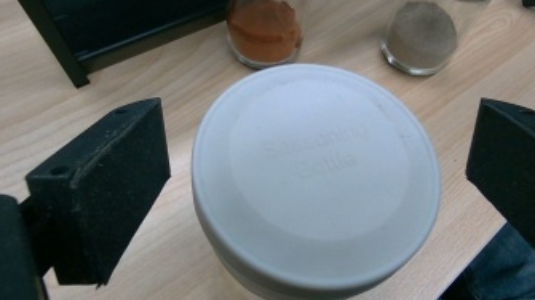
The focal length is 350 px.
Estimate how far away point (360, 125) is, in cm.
8.5
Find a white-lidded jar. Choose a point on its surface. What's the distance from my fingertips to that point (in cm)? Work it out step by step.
Where the fingertips would meet: pixel (321, 119), depth: about 11.2 cm
White-lidded jar: pixel (315, 182), depth: about 7.4 cm
Forward = object depth - fingertip depth = 7.4 - 11.2 = -3.8 cm
Right of the fingertips: about -0.5 cm
Down from the fingertips: about 1.3 cm
Distance = sqrt(forward^2 + right^2 + down^2) = sqrt((-3.8)^2 + (-0.5)^2 + 1.3^2) = 4.0 cm
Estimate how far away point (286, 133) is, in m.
0.081
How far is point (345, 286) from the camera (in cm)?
6.4
